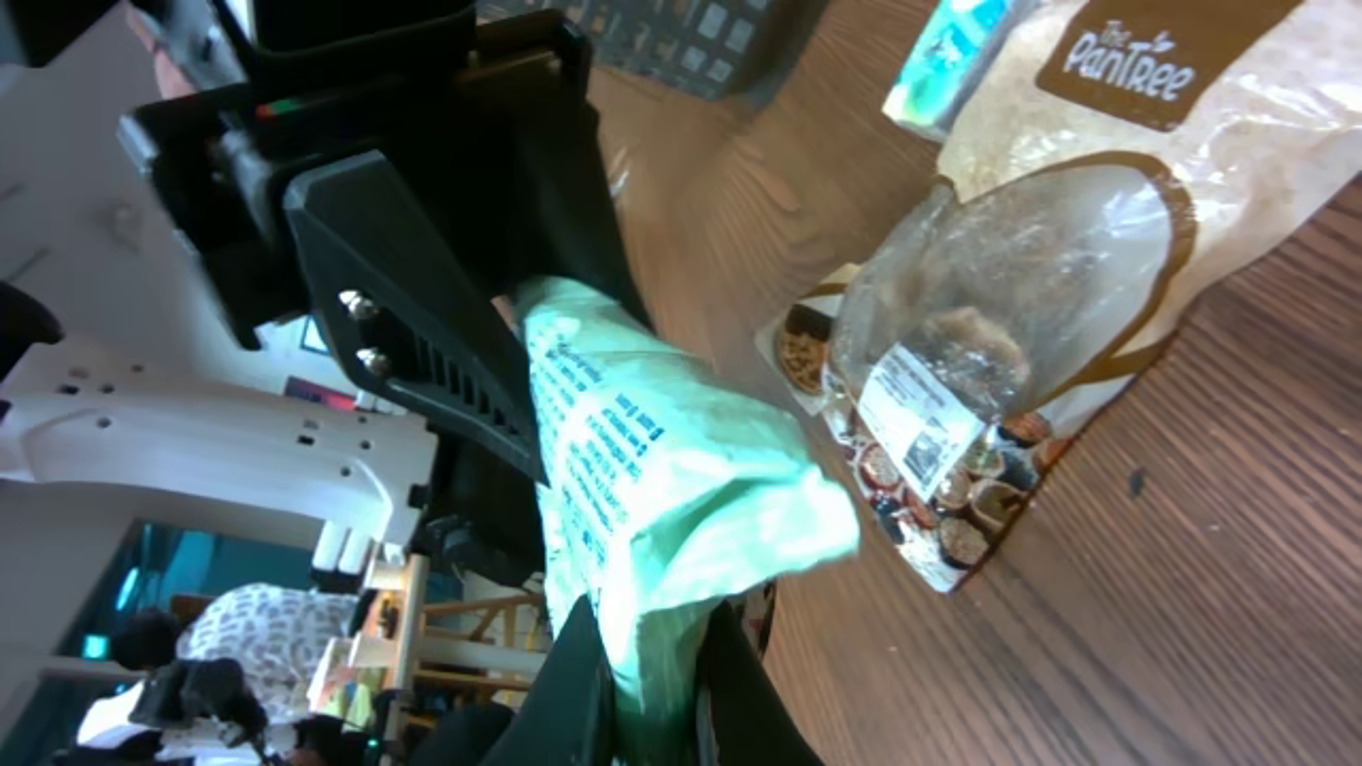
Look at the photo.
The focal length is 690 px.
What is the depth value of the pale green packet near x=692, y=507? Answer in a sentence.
Relative to the camera, the pale green packet near x=692, y=507 sits at a depth of 2.5 in.

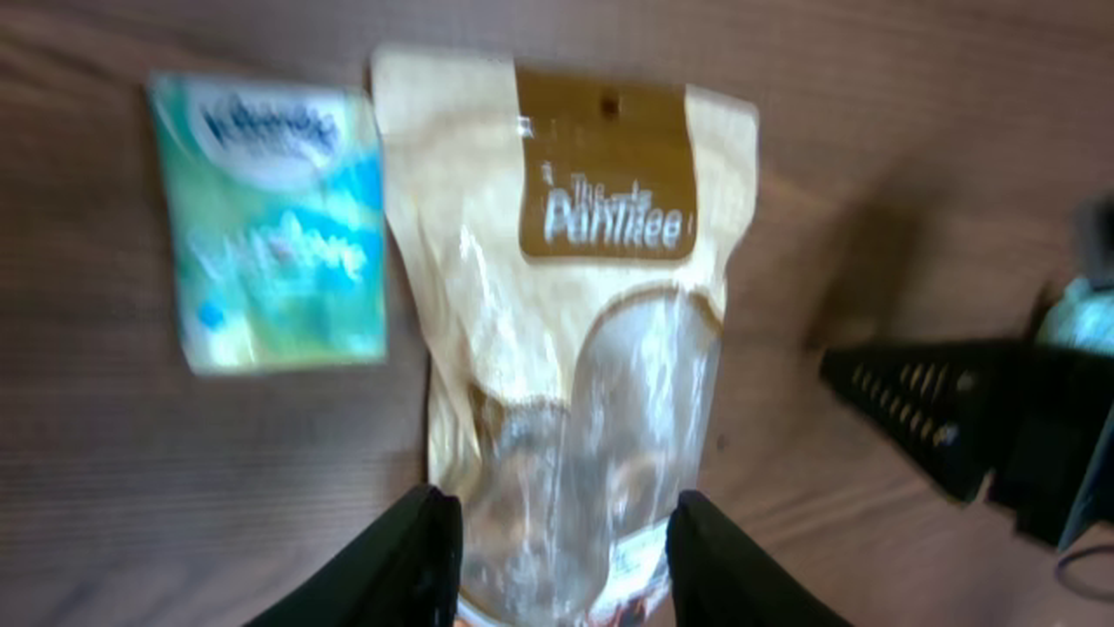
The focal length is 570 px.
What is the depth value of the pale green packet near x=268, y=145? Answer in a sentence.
Relative to the camera, the pale green packet near x=268, y=145 sits at a depth of 5.5 in.

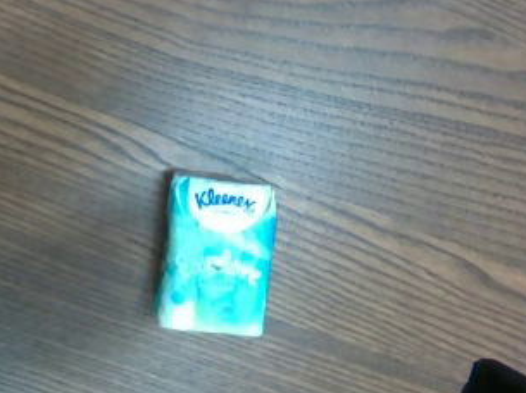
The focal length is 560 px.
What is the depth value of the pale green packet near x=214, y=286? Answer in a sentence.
Relative to the camera, the pale green packet near x=214, y=286 sits at a depth of 10.6 in.

